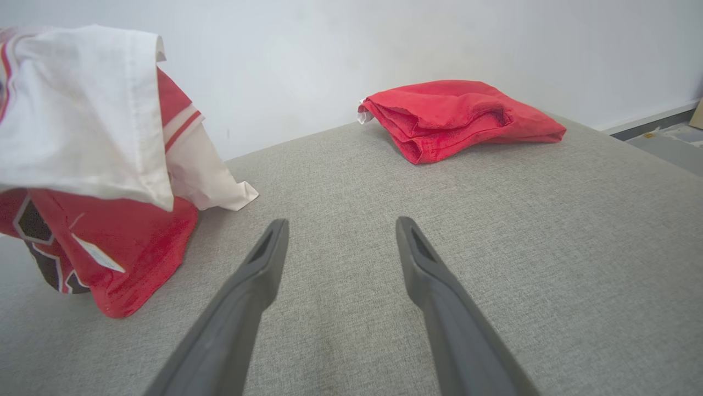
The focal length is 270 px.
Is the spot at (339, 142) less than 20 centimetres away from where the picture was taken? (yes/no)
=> No
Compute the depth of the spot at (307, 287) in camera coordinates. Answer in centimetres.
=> 18.3 centimetres
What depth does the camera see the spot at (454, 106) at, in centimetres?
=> 25.9 centimetres
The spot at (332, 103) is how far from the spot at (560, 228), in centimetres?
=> 48.2 centimetres
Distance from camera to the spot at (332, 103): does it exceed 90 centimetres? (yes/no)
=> No
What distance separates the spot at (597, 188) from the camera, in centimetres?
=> 20.0 centimetres
